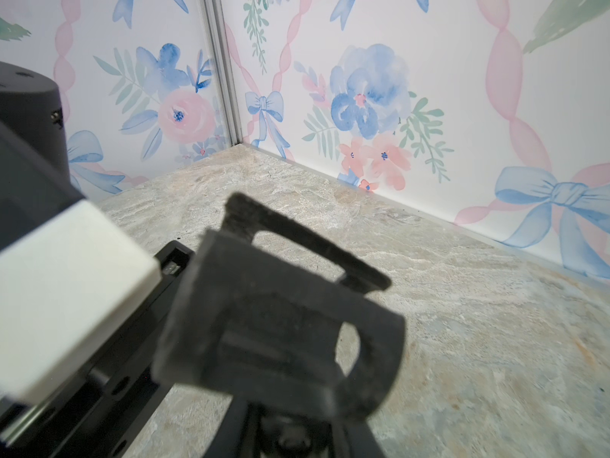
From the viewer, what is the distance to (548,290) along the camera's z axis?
31.7 cm

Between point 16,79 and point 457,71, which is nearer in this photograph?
point 16,79

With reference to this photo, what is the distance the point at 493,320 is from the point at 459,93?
10.87 inches

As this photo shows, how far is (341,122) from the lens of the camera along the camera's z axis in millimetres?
499

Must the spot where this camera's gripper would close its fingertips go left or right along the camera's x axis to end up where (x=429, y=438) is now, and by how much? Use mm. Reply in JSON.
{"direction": "right", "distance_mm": 103}

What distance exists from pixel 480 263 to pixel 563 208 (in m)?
0.119

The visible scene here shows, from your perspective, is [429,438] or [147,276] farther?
[429,438]

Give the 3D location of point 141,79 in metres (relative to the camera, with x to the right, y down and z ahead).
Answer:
(-0.345, -0.294, 0.528)

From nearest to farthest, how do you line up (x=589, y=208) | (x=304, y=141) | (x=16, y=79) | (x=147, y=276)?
1. (x=147, y=276)
2. (x=16, y=79)
3. (x=589, y=208)
4. (x=304, y=141)

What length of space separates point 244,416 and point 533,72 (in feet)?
1.389

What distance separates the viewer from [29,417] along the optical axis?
8.8cm

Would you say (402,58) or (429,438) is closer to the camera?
(429,438)

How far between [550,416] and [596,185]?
25.2 cm

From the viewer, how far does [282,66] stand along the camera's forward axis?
53.2 centimetres

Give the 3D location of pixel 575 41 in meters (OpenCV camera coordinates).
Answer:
(0.280, -0.180, 0.274)

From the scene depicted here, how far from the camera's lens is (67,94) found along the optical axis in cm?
45.1

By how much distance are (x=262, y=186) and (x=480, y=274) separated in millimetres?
383

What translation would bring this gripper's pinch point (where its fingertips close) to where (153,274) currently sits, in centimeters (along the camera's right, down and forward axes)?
(-3.4, -4.1, -3.5)

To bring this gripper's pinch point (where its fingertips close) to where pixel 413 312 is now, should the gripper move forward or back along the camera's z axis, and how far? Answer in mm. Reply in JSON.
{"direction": "forward", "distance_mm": 202}

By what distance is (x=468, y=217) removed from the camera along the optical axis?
41.9cm

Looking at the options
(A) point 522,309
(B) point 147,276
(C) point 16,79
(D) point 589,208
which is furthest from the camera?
(D) point 589,208

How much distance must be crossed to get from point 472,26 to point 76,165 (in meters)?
0.694

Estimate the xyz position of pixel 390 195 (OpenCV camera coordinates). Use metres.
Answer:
(0.163, -0.060, 0.496)

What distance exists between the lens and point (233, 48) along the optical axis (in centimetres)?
60.1

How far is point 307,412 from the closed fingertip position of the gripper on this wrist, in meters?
0.046

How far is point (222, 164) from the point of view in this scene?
594mm

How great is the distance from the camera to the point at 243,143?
28.39 inches
